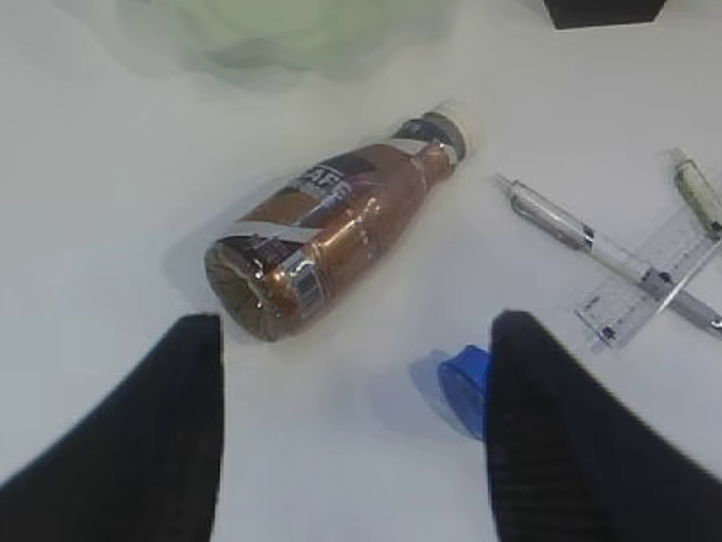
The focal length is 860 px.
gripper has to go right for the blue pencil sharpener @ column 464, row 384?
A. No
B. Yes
B
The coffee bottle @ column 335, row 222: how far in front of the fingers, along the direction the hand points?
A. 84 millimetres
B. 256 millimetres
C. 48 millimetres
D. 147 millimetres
B
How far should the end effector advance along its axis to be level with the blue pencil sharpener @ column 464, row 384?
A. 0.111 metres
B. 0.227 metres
B
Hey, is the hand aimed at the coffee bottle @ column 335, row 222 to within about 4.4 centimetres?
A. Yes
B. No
B
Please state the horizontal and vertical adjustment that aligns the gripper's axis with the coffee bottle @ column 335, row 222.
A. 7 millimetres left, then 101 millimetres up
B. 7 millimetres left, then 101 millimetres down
B
